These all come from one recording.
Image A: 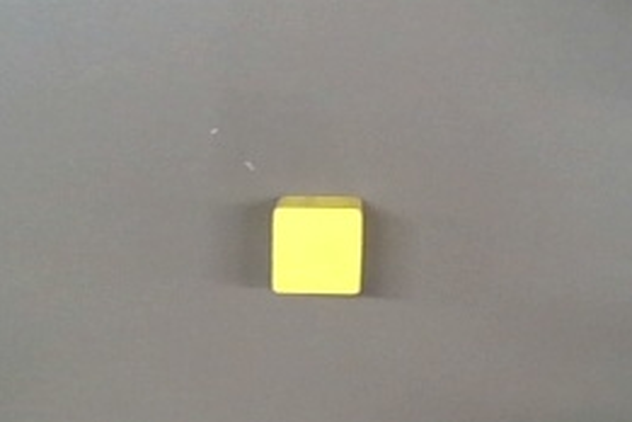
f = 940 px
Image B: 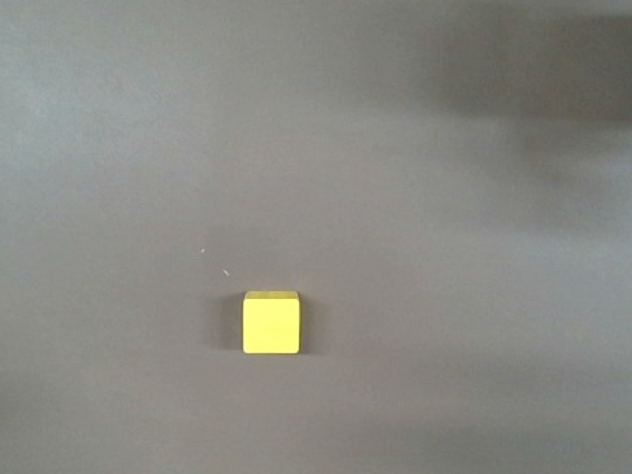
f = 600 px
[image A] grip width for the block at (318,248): 6 centimetres
